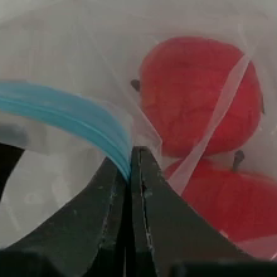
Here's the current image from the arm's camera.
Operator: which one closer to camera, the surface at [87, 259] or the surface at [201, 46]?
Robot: The surface at [87, 259].
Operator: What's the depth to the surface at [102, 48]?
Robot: Roughly 31.6 cm.
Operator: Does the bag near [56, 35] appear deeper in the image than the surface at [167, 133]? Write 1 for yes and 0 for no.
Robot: 1
